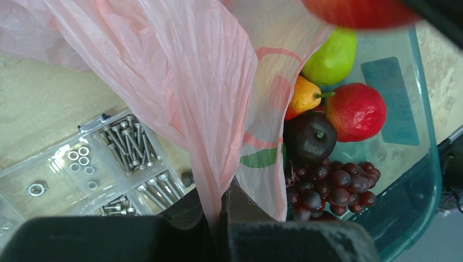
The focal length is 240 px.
Query: In a top-bottom mirrored copy of this photo, which side shows the dark round fruit located at <339, 177>, right or left?
Result: right
Query: With y pointing up, when moving the mouse from the dark round fruit located at <339, 177> to the red apple located at <354, 107>, is the vertical offset positive or negative?
Result: positive
